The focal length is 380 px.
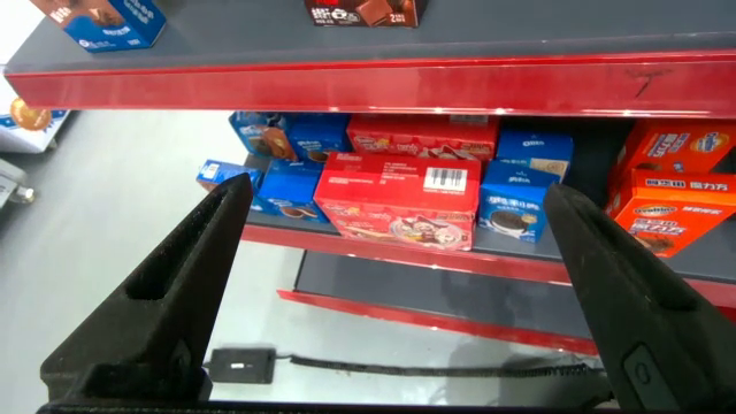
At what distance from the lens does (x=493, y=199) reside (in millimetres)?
550

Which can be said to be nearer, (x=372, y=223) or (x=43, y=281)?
(x=372, y=223)

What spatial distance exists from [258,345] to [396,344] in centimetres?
45.0

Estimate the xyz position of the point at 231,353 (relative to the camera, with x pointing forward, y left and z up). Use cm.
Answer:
(118.9, 43.4, -45.3)

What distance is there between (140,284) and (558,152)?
1.819ft

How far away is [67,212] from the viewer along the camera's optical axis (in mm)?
1716

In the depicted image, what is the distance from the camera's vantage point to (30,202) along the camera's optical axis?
180.5 cm

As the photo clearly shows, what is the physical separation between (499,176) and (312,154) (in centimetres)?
37.1

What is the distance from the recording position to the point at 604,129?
2.143ft

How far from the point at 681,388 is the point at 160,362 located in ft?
0.326

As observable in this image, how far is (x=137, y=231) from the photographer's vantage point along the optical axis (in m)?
1.572

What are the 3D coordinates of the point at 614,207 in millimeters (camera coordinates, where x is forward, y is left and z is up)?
(517, -342, 5)

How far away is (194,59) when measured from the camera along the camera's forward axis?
332mm

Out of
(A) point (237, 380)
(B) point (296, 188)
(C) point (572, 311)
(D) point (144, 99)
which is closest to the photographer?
(D) point (144, 99)

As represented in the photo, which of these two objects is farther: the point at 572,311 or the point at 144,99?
the point at 572,311

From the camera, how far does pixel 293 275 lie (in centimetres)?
126.0

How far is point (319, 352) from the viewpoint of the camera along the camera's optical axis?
3.793ft

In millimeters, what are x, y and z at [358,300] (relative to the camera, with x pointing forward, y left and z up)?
(1085, 28, -258)

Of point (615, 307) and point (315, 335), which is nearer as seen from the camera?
point (615, 307)

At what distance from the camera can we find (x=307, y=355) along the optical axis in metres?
1.160

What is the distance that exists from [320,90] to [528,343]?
948mm

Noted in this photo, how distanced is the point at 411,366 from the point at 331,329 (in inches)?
10.47

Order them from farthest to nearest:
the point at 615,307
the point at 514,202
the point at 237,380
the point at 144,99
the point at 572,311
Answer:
the point at 237,380 > the point at 572,311 > the point at 514,202 > the point at 144,99 > the point at 615,307
